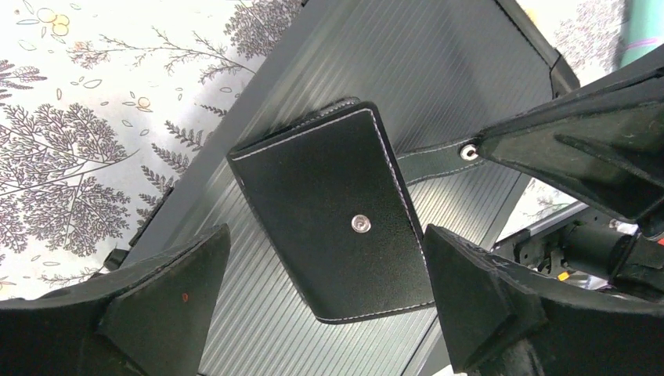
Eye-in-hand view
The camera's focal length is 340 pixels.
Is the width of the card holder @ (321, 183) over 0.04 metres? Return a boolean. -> true
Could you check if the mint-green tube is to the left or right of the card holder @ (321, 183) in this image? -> right
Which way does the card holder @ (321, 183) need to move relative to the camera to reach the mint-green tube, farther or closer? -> farther
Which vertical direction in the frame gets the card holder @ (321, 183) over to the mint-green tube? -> up
